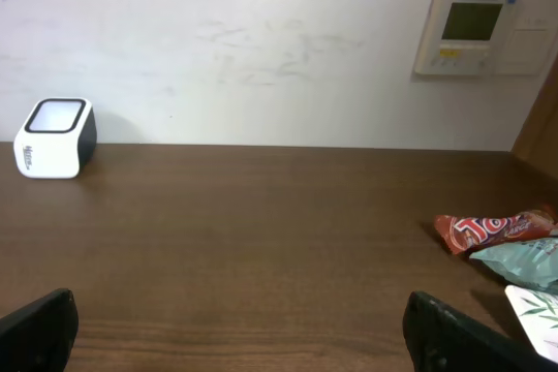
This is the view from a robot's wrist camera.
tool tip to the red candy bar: 15.9 inches
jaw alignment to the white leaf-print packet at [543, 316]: Right 9.9 inches and down 5.6 inches
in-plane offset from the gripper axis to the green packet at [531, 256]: Right 10.4 inches and down 4.5 inches
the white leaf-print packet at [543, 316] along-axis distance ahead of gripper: 5.3 inches
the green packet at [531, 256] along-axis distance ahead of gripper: 7.0 inches
